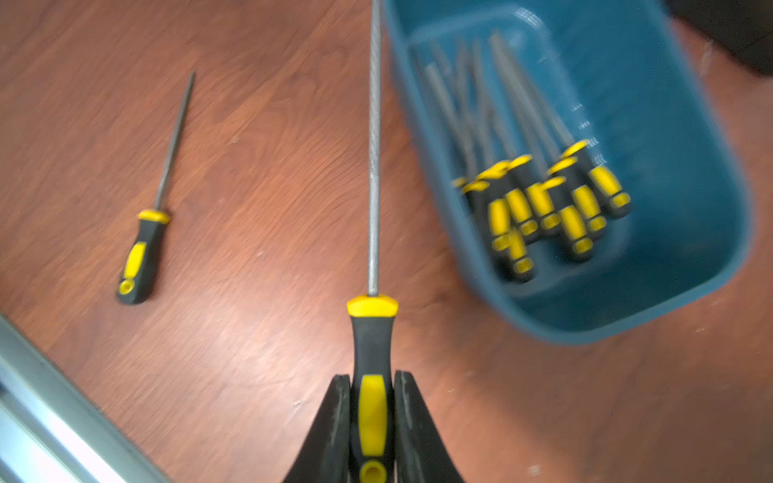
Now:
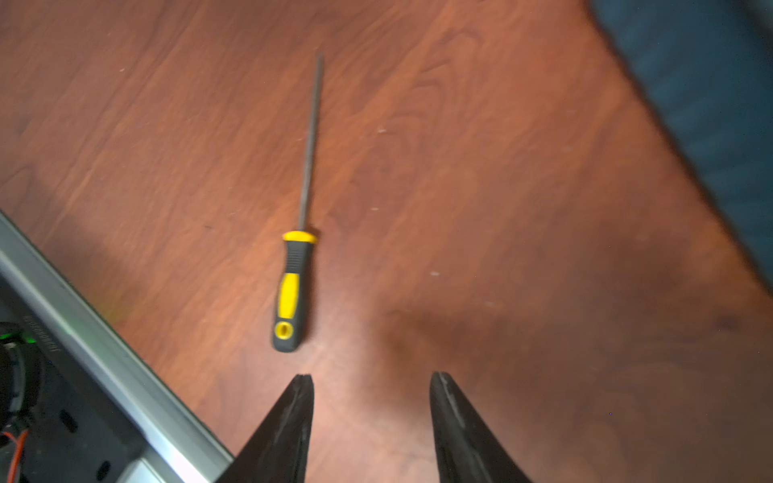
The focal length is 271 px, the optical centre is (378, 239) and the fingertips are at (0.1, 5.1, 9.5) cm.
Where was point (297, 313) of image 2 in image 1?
[140, 275]
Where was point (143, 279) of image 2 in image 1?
[6, 240]
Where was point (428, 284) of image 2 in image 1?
[254, 260]
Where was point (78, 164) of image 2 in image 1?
out of view
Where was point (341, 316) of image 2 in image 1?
[183, 281]
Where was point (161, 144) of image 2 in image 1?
[37, 123]
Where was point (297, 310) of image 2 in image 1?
[140, 272]
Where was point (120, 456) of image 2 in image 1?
out of view
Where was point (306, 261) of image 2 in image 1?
[156, 235]
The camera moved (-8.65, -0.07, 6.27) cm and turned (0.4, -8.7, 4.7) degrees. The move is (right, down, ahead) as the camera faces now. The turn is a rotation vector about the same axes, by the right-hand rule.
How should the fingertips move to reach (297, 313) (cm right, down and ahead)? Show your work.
Same point in image 1: (140, 275)
Lens distortion: small
With the camera's turn undone = (140, 275) rotated by (-0.4, 8.7, -4.7) degrees = (208, 289)
Disparity in x = 208 - 297 = -89 px
Pixels from centre = 208 - 378 = -170 px
Depth = (focal length · move right - pixels from centre · move ahead) / disparity = (271 · (-8.65) - (-170) · 6.27) / (-89) = (-2344.15 - (-1065.9)) / (-89) = -1278.25 / (-89) = 14.4 cm
Right of the camera ≈ -4.2 cm
Down from the camera ≈ 3.7 cm
From the fingertips = (right, down, depth) - fingertips = (-4.2, 3.7, 14.4) - (0.1, 5.1, 9.5) = (-4.3, -1.4, 4.9) cm
If I closed now, would that point be between the fingertips? no
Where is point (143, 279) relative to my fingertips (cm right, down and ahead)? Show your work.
Same point in image 1: (6, 240)
Lens distortion: small
With the camera's turn undone = (6, 240) rotated by (-0.4, 8.7, -4.7) degrees = (106, 266)
Disparity in x = 106 - 143 = -37 px
Pixels from centre = 106 - 378 = -272 px
Depth = (focal length · move right - pixels from centre · move ahead) / disparity = (271 · (-8.65) - (-272) · 6.27) / (-37) = (-2344.15 - (-1705.44)) / (-37) = -638.71 / (-37) = 17.3 cm
Right of the camera = (x - centre x) · depth / focal length = (143 - 378) · 17.3 / 271 = -15.0 cm
Down from the camera = (y - centre y) · depth / focal length = (279 - 239) · 17.3 / 271 = 2.6 cm
From the fingertips = (right, down, depth) - fingertips = (-15.0, 2.6, 17.3) - (0.1, 5.1, 9.5) = (-15.1, -2.5, 7.8) cm
If I closed now, would that point be between the fingertips? no
